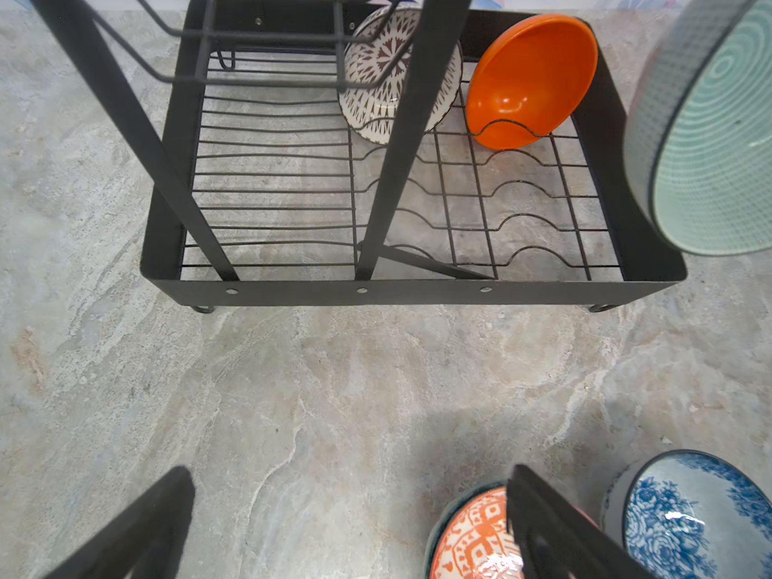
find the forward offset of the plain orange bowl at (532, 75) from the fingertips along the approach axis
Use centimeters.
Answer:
30.7
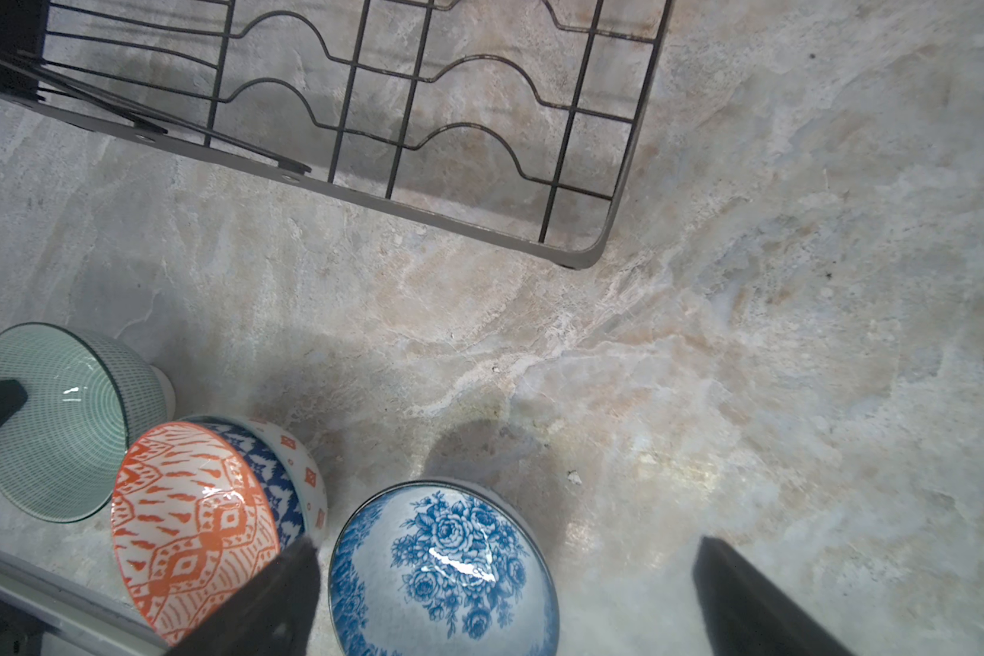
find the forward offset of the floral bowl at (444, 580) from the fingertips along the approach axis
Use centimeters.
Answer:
9.0
